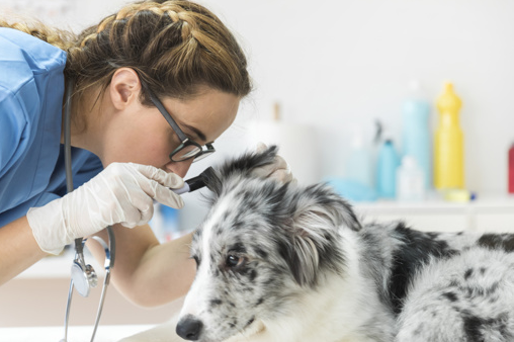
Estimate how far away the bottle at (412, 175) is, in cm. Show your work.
Edge pixels: (411, 155), (410, 201)
Real span ≈ 28.2 cm
Span in pixels = sqrt((411 - 410)^2 + (201 - 155)^2) = 46 px
Focal length ≈ 590 px
Depth = focal length * real span / span in pixels = 590 * 28.2 / 46 = 361.7 cm
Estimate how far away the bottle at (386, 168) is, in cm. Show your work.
Edge pixels: (390, 139), (383, 198)
Real span ≈ 38.5 cm
Span in pixels = sqrt((390 - 383)^2 + (198 - 139)^2) = 59 px
Depth = focal length * real span / span in pixels = 590 * 38.5 / 59 = 385.0 cm
